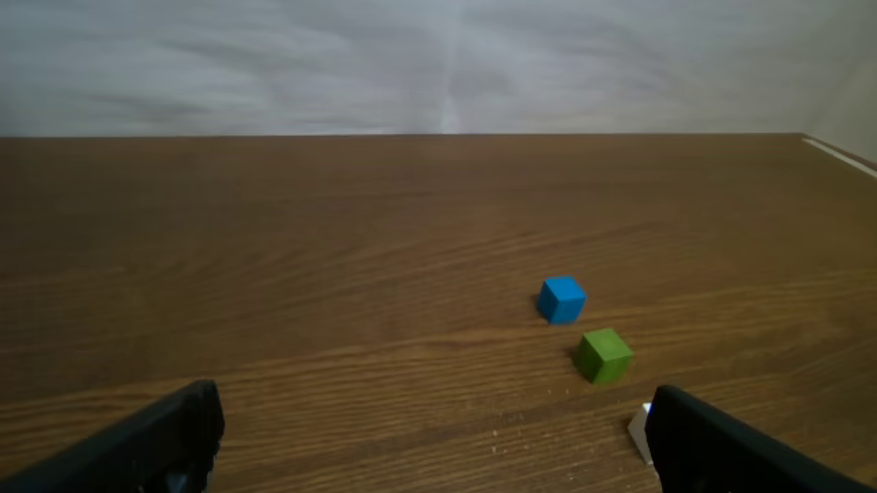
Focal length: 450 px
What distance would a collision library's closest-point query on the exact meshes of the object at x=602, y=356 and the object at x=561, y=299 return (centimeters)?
4
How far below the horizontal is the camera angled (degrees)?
36
